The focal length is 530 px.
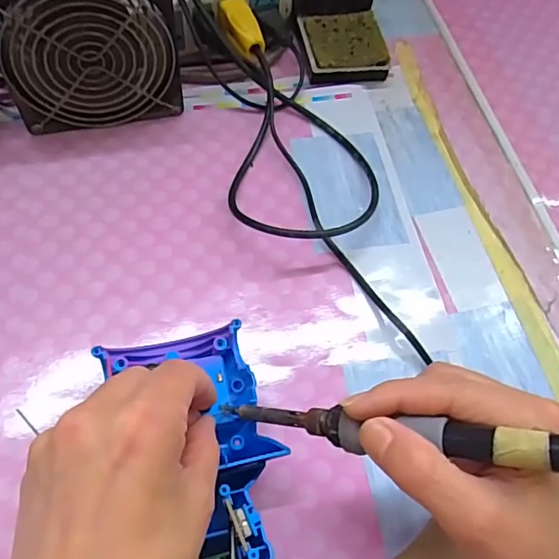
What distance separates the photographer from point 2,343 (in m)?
0.325

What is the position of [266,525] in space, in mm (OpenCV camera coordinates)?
(-7, 133, 287)

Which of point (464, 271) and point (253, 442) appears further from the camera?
point (464, 271)

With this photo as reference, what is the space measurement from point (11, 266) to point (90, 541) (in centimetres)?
23.0

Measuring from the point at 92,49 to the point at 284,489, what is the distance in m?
0.309

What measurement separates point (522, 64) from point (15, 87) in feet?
1.379

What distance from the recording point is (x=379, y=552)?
0.283 meters

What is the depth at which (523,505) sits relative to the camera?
20.0 cm

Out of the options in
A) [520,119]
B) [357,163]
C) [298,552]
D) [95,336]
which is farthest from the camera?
[520,119]

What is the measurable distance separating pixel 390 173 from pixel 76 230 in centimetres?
23.7

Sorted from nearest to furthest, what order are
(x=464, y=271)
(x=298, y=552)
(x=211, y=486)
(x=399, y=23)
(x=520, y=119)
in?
(x=211, y=486), (x=298, y=552), (x=464, y=271), (x=520, y=119), (x=399, y=23)

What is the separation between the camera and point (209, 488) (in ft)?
0.735

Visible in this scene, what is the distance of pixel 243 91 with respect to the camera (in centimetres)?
45.1

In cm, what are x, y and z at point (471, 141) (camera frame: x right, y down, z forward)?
(16.0, -11.5, 44.6)

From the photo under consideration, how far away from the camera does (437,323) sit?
0.353 metres

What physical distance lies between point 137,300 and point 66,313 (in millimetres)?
45

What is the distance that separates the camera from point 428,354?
13.27 inches

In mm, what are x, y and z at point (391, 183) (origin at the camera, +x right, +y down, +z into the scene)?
(86, -74, 410)

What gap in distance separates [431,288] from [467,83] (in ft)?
0.734

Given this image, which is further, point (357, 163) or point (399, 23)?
point (399, 23)

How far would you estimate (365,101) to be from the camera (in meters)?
0.454

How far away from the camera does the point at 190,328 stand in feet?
1.108
